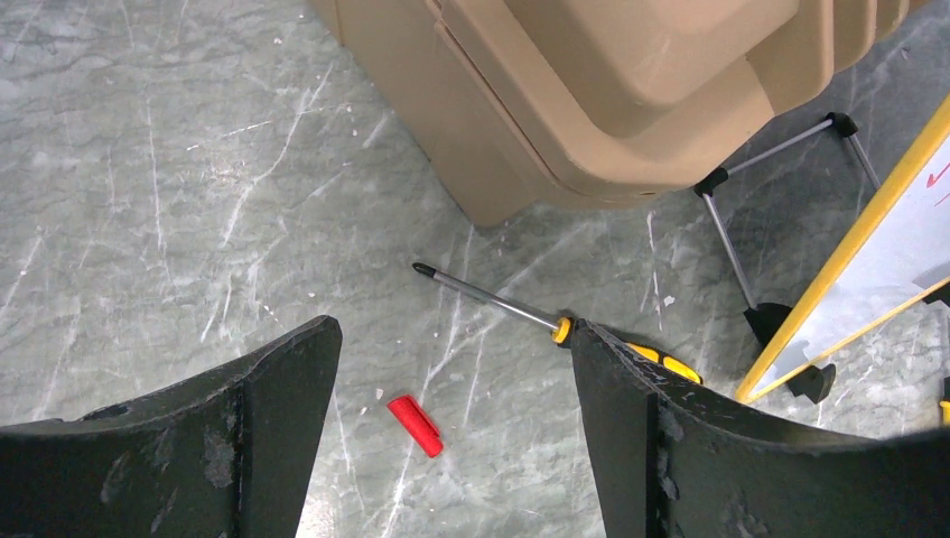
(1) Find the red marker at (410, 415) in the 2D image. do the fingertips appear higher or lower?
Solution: higher
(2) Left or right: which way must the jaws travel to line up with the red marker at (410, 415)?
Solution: left
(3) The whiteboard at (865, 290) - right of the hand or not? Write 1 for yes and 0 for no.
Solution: 1
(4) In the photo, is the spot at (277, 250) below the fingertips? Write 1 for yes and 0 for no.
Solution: 0
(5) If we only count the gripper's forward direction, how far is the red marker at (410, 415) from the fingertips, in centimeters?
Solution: 3.4
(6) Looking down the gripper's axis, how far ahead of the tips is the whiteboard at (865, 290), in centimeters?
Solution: 6.6
